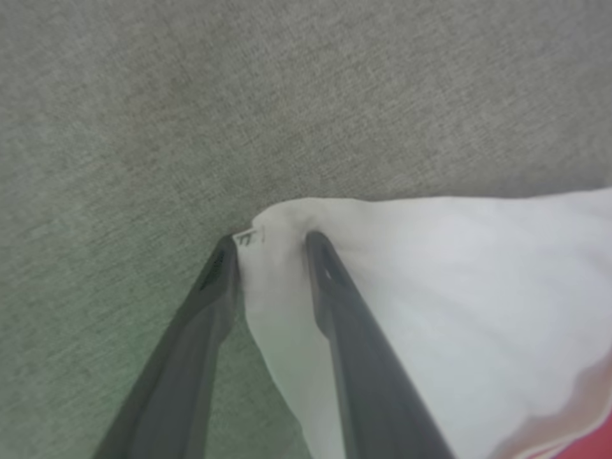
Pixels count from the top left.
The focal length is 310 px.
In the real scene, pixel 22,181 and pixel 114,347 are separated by 5.5 centimetres, point to point.
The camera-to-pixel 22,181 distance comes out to 8.3 centimetres.
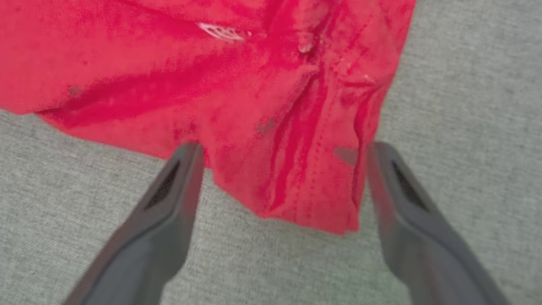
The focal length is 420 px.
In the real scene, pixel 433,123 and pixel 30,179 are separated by 15.8 centimetres, point to point.
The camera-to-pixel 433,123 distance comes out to 15.6 centimetres.
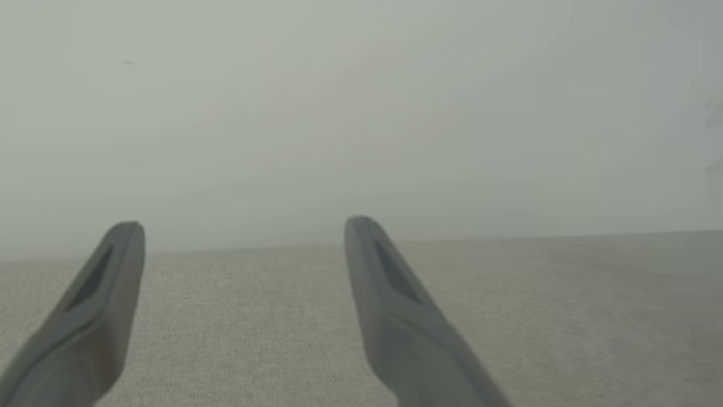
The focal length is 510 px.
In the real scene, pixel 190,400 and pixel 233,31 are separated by 42.1 centimetres, point to point.
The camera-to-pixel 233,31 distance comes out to 56.8 centimetres.
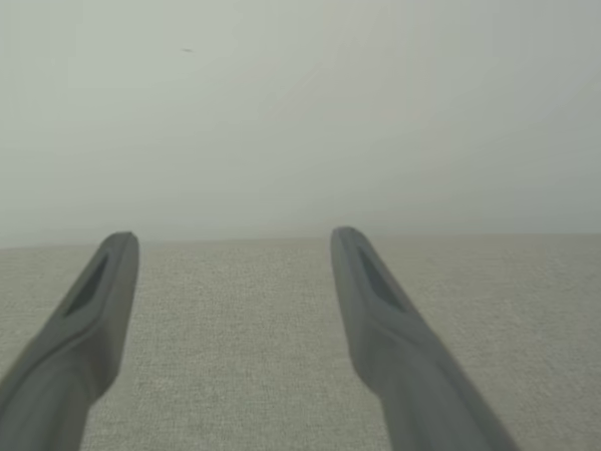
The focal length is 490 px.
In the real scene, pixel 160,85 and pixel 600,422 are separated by 51.4 centimetres, point to point.
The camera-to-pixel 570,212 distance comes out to 72.0 centimetres.
